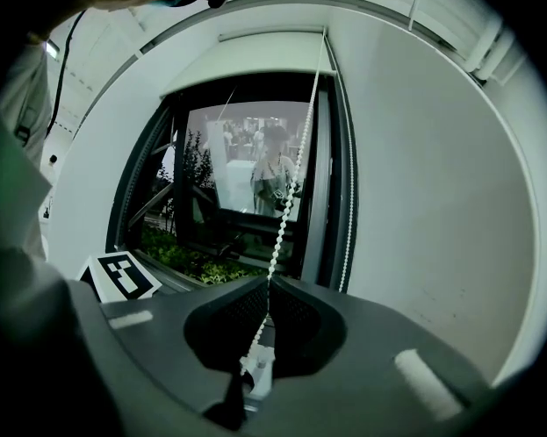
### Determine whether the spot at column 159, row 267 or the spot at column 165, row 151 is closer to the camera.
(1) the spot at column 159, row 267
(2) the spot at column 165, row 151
1

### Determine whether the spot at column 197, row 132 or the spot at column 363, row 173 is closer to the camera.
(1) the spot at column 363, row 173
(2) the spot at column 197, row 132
1

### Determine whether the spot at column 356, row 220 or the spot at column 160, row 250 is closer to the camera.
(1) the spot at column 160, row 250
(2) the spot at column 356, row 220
2

